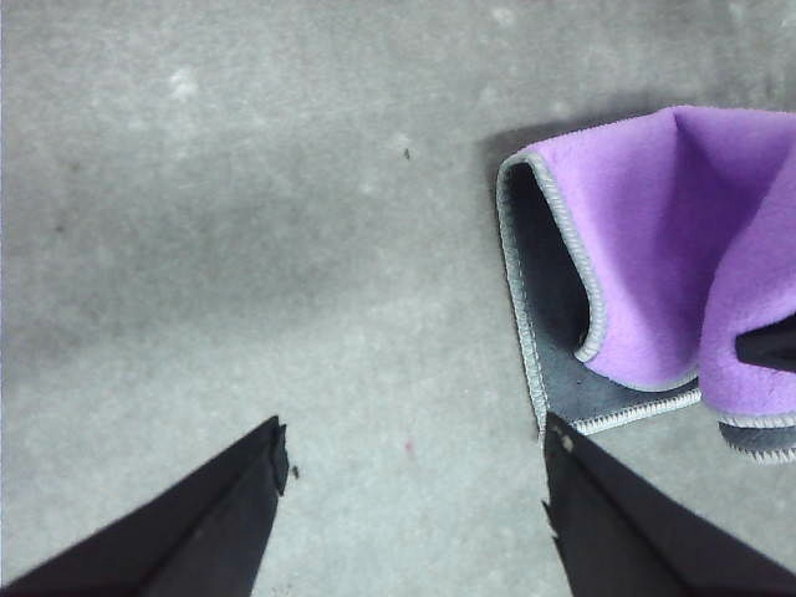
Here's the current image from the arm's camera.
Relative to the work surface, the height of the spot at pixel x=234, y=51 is 0 mm.
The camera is 208 mm above the work surface.
